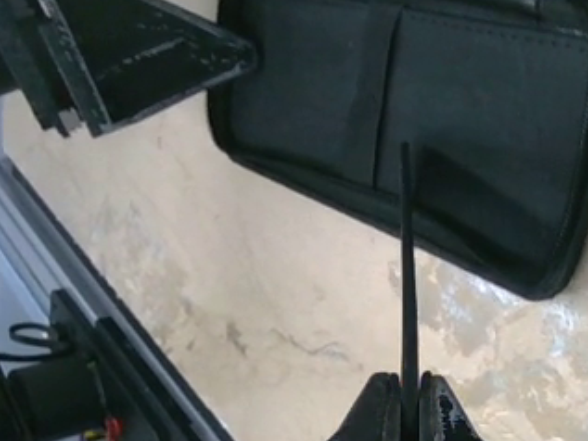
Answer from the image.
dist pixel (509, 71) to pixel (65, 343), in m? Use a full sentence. From pixel (509, 71) to pixel (65, 343) it is 0.484 m.
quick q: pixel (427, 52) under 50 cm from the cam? Yep
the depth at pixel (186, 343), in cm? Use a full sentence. Along the camera's viewing axis, pixel (186, 343) is 49.9 cm out.
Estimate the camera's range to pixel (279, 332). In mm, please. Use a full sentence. In camera coordinates, pixel (279, 332) has a depth of 406 mm.
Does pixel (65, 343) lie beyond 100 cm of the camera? Nope
